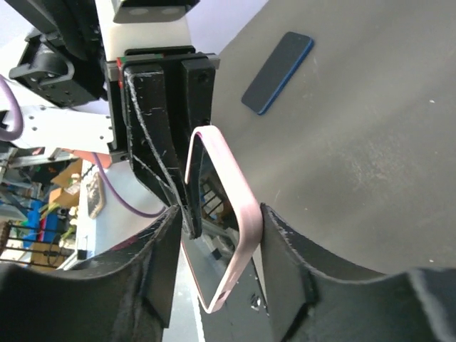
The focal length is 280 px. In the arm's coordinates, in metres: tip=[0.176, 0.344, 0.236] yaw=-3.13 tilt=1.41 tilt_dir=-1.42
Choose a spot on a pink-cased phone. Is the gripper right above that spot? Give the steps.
Pink-cased phone: at (246, 206)
Going straight down, the gripper lands at: (234, 216)
Error right in the image: about 0.022 m
Error up in the image: about -0.005 m (measured parallel to the ground, though from here the point appears above the landing spot)
Image right, in the arm's axes = (cos(yaw), sin(yaw)) = (cos(-3.13), sin(-3.13)) = (-1.000, -0.012)
Image up, in the arm's axes = (-sin(yaw), cos(yaw)) = (0.012, -1.000)
Move = error right * image right + error up * image up = 0.022 * (-1.000, -0.012) + (-0.005) * (0.012, -1.000) = (-0.022, 0.005) m
Target = tip + move = (0.176, 0.344) + (-0.022, 0.005) = (0.154, 0.349) m
Distance to move = sqrt((-0.022)^2 + 0.005^2) = 0.023 m
Lined up (within 0.02 m)? 0.023 >= 0.02, so no
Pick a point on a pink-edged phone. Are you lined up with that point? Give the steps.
Pink-edged phone: at (217, 256)
Going straight down, the gripper lands at: (234, 216)
Error right in the image: about -0.033 m
Error up in the image: about -0.014 m
Image right, in the arm's axes = (cos(yaw), sin(yaw)) = (cos(-3.13), sin(-3.13)) = (-1.000, -0.012)
Image up, in the arm's axes = (-sin(yaw), cos(yaw)) = (0.012, -1.000)
Move = error right * image right + error up * image up = -0.033 * (-1.000, -0.012) + (-0.014) * (0.012, -1.000) = (0.033, 0.014) m
Target = tip + move = (0.176, 0.344) + (0.033, 0.014) = (0.209, 0.358) m
Distance to move = sqrt(0.033^2 + 0.014^2) = 0.036 m
Lined up (within 0.02 m)? 0.036 >= 0.02, so no
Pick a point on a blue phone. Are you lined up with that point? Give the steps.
Blue phone: at (293, 48)
Going straight down, the gripper lands at: (234, 216)
Error right in the image: about -0.025 m (measured parallel to the ground, though from here the point appears right of the landing spot)
Error up in the image: about 0.349 m
Image right, in the arm's axes = (cos(yaw), sin(yaw)) = (cos(-3.13), sin(-3.13)) = (-1.000, -0.012)
Image up, in the arm's axes = (-sin(yaw), cos(yaw)) = (0.012, -1.000)
Move = error right * image right + error up * image up = -0.025 * (-1.000, -0.012) + 0.349 * (0.012, -1.000) = (0.029, -0.349) m
Target = tip + move = (0.176, 0.344) + (0.029, -0.349) = (0.205, -0.005) m
Distance to move = sqrt(0.029^2 + (-0.349)^2) = 0.350 m
Lined up (within 0.02 m)? 0.350 >= 0.02, so no
